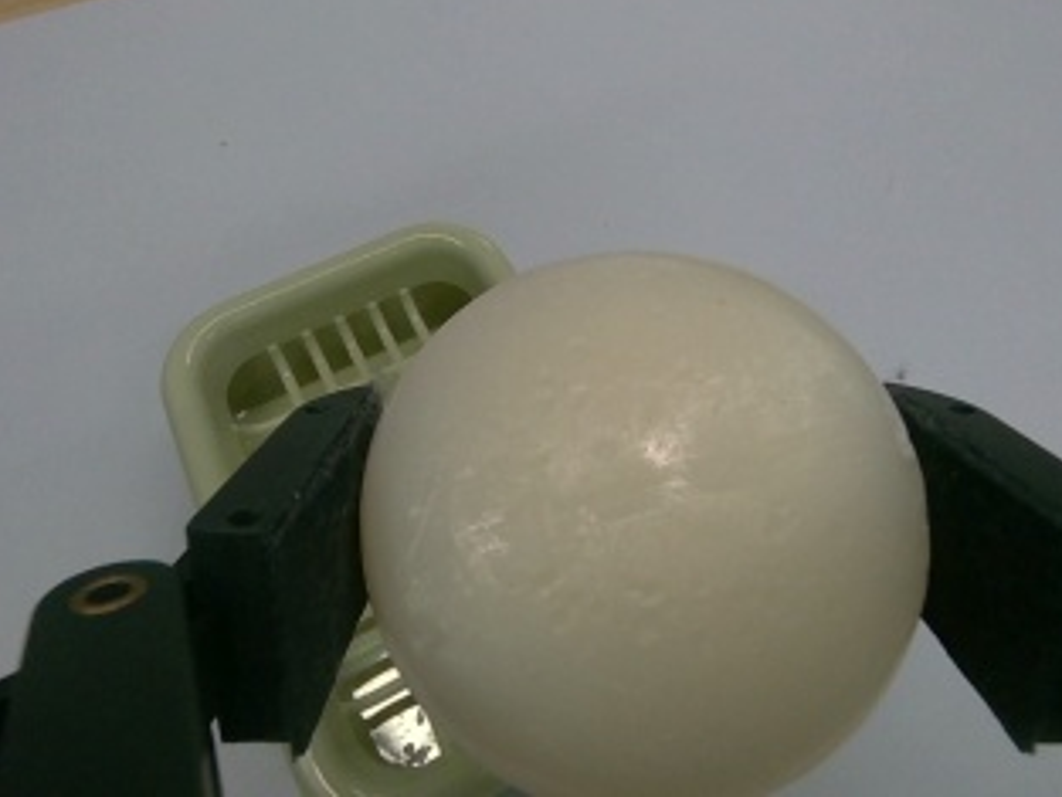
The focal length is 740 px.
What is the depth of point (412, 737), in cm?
14.6
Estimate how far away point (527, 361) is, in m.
0.08
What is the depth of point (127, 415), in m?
0.20
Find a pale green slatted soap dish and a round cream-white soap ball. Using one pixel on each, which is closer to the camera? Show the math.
Pale green slatted soap dish: pixel (324, 330), depth ~ 18.2 cm
Round cream-white soap ball: pixel (646, 534), depth ~ 7.1 cm
Depths: 7.1 < 18.2
Closer to the camera: round cream-white soap ball
